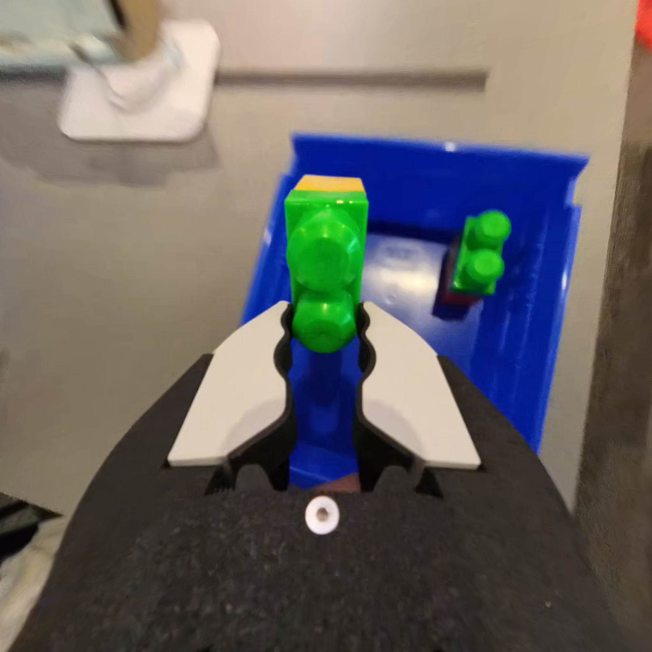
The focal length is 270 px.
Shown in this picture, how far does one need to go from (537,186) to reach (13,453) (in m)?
0.65

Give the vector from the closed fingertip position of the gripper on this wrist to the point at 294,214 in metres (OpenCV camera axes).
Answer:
(-0.011, -0.032, -0.041)

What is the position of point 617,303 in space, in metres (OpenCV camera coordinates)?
(0.948, -0.074, 0.888)

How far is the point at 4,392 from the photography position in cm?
37.0

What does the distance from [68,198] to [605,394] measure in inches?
55.11

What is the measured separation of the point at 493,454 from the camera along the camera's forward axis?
64mm

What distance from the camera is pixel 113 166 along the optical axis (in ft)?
1.24

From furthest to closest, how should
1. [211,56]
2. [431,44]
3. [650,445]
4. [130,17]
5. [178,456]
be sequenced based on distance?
1. [650,445]
2. [211,56]
3. [431,44]
4. [130,17]
5. [178,456]

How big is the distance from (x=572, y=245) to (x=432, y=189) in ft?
0.38

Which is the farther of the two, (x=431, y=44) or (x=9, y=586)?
(x=9, y=586)

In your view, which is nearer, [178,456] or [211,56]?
[178,456]

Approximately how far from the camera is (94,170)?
0.38 meters

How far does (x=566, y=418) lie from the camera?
0.844ft

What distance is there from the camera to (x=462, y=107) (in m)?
0.30

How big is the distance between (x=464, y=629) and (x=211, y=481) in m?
0.05

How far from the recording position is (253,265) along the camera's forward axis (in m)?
0.33

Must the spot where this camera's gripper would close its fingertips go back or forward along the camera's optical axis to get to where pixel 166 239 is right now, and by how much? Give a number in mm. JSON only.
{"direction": "forward", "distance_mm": 208}

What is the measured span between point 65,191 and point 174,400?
0.50 meters

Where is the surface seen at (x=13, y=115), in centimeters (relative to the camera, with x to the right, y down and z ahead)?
(-47.9, -32.3, 41.9)

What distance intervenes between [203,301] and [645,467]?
51.77 inches

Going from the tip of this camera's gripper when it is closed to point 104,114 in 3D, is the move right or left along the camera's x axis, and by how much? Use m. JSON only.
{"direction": "left", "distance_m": 0.311}

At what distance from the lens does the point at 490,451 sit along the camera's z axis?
64mm

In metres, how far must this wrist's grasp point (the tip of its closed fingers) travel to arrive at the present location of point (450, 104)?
0.32

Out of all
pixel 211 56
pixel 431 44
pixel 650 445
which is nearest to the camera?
pixel 431 44

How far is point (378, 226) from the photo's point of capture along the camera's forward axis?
0.998 ft

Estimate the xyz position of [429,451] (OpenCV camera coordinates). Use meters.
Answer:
(0.024, 0.029, 0.064)

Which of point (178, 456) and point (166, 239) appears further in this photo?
point (166, 239)
